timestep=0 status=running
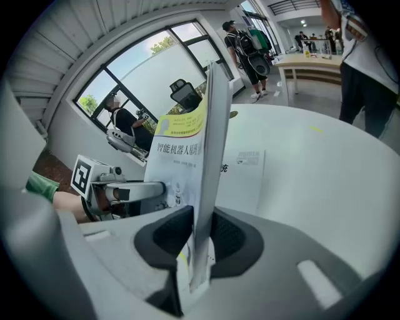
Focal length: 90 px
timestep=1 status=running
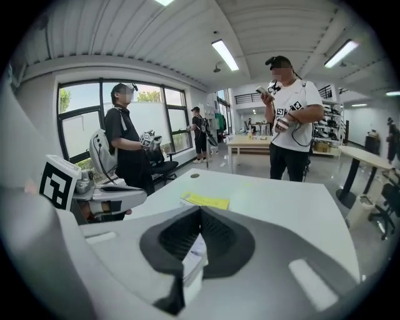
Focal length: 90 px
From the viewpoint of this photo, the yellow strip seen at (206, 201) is 33.6 cm away.
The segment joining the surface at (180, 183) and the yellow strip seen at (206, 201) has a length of 22.3 cm.
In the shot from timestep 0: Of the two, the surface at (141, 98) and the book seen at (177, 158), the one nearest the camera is the book seen at (177, 158).
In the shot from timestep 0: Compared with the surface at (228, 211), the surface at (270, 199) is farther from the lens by 6.4 cm.
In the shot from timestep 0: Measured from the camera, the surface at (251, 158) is 20.6 cm away.
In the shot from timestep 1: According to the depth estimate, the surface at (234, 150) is 355.5 cm from the camera.
